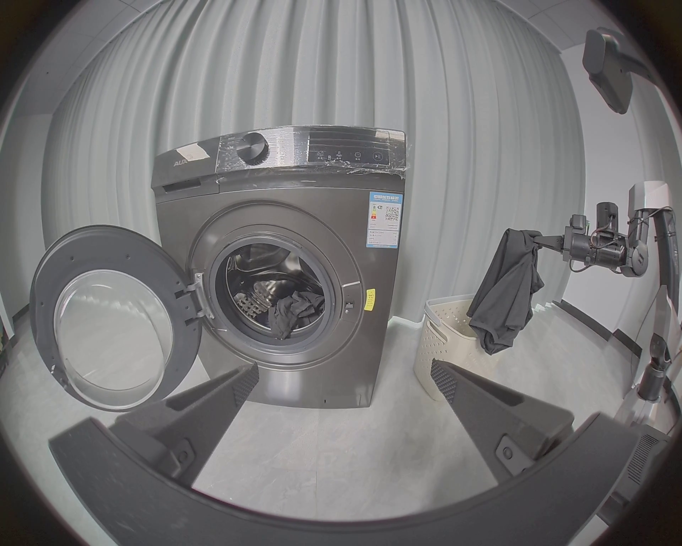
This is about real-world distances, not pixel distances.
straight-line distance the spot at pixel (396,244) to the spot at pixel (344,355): 32.5 centimeters.
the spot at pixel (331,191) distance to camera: 33.0 centimeters.
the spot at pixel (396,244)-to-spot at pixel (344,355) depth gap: 11.0 centimeters.
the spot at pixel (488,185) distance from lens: 79.7 centimeters.
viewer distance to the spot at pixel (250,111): 67.2 centimeters.
